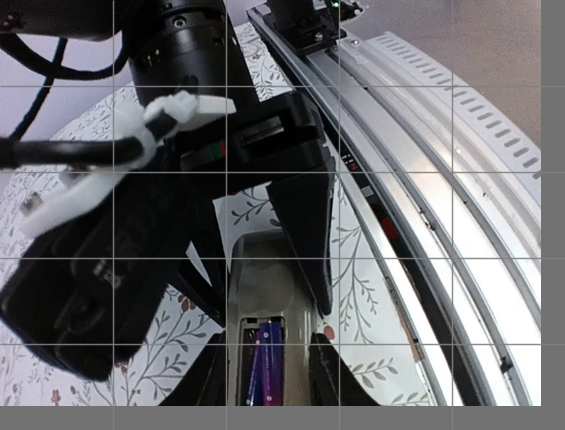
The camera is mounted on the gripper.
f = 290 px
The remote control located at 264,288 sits five centimetres from the gripper's fingertips.
